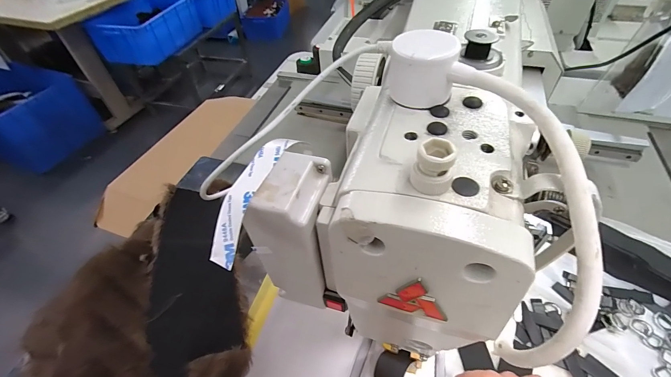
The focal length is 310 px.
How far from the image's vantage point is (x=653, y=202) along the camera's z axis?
0.454m

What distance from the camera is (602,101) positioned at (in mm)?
731

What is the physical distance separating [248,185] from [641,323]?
0.443 meters

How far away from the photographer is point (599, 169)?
1.582 feet

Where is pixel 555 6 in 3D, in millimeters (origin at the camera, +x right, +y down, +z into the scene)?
(602, -499, 854)

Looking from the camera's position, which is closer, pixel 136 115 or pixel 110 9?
pixel 110 9

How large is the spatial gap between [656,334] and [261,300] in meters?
0.437

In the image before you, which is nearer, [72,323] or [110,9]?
[72,323]

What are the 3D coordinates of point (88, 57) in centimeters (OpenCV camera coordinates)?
(-147.3, -78.0, 185.5)

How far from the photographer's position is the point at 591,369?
314 millimetres

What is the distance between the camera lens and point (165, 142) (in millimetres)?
690

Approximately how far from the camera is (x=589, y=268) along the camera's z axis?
0.129 metres

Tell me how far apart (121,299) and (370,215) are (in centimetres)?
33.3

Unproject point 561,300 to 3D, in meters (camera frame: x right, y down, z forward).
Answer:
(0.260, 0.129, 0.359)

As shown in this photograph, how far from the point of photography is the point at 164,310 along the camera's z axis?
34.7 cm

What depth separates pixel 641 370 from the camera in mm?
313

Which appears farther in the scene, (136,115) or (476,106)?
(136,115)

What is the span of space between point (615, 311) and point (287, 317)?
36.8cm

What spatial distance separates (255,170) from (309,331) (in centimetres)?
24.3

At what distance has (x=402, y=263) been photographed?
0.155m

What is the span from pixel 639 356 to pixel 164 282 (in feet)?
1.701

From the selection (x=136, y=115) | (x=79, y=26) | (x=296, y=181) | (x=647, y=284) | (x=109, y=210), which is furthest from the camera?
(x=136, y=115)

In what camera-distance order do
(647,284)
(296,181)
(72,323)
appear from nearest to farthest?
1. (296,181)
2. (72,323)
3. (647,284)
